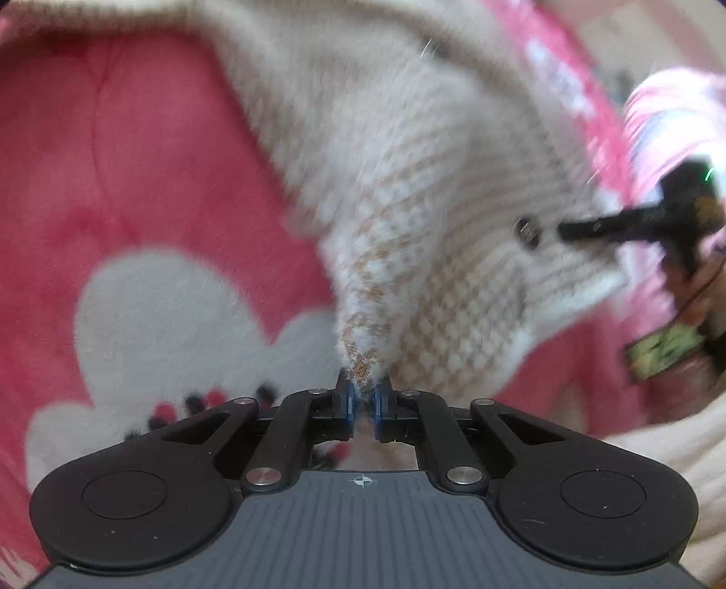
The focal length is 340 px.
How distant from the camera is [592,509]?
0.05m

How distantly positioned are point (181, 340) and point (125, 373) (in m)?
0.03

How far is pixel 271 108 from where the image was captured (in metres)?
0.16

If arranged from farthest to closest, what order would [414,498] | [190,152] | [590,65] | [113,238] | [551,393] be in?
[590,65] → [551,393] → [190,152] → [113,238] → [414,498]

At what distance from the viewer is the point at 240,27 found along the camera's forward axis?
150 millimetres

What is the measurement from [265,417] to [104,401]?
0.272ft

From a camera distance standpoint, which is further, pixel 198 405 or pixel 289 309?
pixel 289 309

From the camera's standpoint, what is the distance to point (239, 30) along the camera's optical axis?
0.493 ft

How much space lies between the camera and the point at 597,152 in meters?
0.52

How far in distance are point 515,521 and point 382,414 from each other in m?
0.06

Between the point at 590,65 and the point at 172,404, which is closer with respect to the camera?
the point at 172,404

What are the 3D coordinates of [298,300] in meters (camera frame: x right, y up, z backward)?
(-0.031, 0.000, -0.164)

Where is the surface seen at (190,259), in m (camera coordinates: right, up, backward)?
(-0.078, 0.019, -0.140)

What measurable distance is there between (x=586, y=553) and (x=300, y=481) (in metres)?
0.06

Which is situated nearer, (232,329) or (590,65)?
(232,329)

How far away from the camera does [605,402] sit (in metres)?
0.38

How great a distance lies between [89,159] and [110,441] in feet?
0.43

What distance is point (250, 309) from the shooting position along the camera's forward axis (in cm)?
15.1

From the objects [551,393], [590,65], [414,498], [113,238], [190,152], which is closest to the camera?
[414,498]

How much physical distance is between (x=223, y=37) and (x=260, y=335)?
181 millimetres

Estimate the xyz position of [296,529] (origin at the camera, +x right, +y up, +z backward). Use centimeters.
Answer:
(-1.2, -4.1, -5.1)

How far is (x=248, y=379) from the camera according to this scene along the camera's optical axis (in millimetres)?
146

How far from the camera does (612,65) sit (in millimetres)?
816
